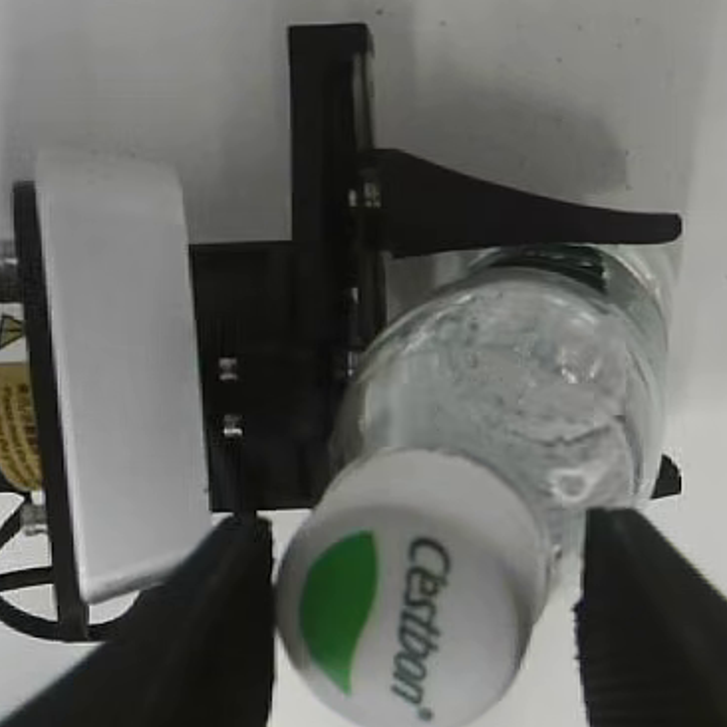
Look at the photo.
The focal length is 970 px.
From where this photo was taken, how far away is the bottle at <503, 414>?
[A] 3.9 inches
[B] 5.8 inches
B
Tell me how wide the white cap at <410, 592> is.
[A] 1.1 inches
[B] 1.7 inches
A
